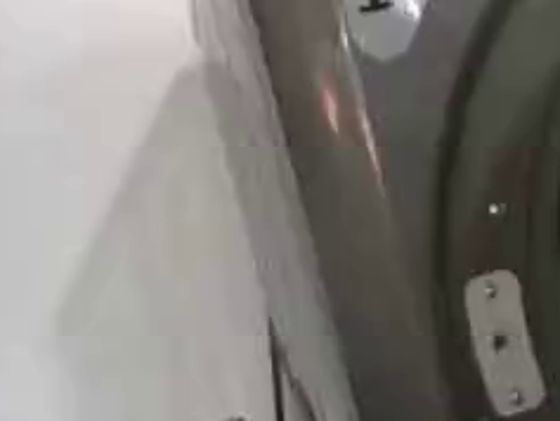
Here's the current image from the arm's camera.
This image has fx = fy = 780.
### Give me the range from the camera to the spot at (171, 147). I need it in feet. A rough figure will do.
The camera's distance to the spot at (171, 147) comes out to 4 ft.

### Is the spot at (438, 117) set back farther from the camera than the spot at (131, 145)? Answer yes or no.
no

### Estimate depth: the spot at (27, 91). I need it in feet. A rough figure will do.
In camera coordinates, the spot at (27, 91) has a depth of 4 ft.

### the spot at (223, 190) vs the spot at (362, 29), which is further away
When the spot at (223, 190) and the spot at (362, 29) are compared by camera distance, the farther is the spot at (223, 190).

